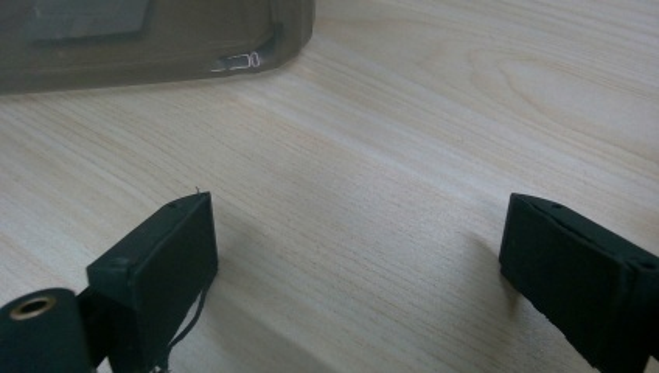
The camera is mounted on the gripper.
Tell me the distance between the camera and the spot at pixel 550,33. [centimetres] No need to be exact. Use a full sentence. In camera coordinates, the spot at pixel 550,33 has a depth of 15 cm.
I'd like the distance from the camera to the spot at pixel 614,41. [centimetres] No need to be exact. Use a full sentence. The spot at pixel 614,41 is at a depth of 15 cm.
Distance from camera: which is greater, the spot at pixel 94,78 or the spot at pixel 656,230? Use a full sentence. Checking the spot at pixel 94,78 against the spot at pixel 656,230, the farther from the camera turns out to be the spot at pixel 94,78.
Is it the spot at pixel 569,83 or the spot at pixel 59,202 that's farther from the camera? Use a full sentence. Between the spot at pixel 569,83 and the spot at pixel 59,202, the more distant from the lens is the spot at pixel 569,83.
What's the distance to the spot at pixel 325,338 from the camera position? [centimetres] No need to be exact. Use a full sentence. In camera coordinates, the spot at pixel 325,338 has a depth of 9 cm.
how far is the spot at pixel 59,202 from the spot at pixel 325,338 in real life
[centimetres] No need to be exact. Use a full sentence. Between the spot at pixel 325,338 and the spot at pixel 59,202, the distance is 10 cm.
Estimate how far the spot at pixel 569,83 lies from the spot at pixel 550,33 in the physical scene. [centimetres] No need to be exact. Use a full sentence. The distance separating the spot at pixel 550,33 and the spot at pixel 569,83 is roughly 3 cm.
